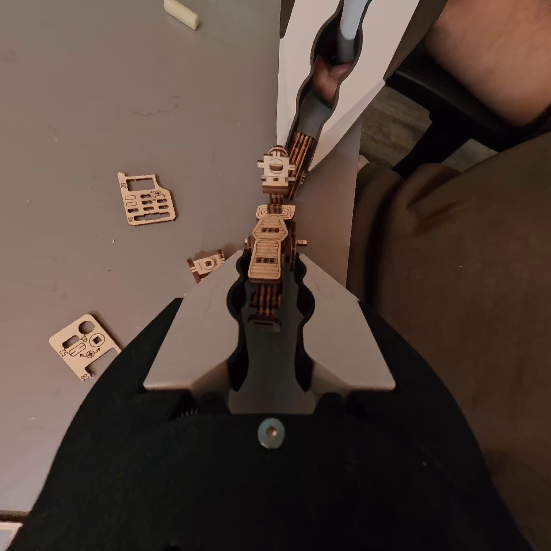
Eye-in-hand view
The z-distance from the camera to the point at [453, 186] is 218 millimeters.
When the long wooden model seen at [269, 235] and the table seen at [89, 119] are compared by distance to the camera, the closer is the long wooden model.
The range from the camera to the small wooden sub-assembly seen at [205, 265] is 139 millimeters.
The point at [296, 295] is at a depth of 170 millimeters.
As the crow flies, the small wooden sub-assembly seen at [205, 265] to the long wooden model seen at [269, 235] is 44 millimeters.
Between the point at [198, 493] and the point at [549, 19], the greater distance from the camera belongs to the point at [549, 19].
